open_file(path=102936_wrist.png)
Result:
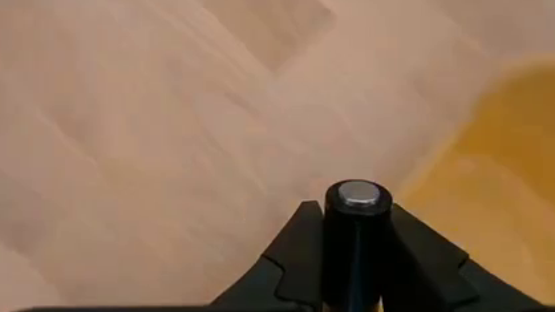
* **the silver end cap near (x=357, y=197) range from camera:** 9 centimeters
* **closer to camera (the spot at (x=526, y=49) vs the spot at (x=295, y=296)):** the spot at (x=295, y=296)
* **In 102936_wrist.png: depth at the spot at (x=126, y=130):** 21 centimeters
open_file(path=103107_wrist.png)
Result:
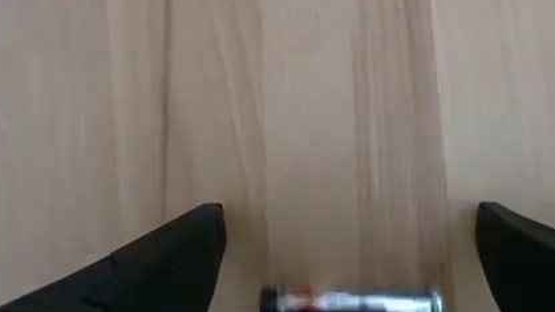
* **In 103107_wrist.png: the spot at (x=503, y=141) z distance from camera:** 9 centimeters
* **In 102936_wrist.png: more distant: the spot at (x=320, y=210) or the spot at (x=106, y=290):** the spot at (x=106, y=290)
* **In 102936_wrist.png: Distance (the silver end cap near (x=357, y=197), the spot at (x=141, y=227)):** 14 centimeters
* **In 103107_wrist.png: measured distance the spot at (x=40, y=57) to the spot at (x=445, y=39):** 9 centimeters
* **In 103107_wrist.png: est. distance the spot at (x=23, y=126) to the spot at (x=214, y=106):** 4 centimeters
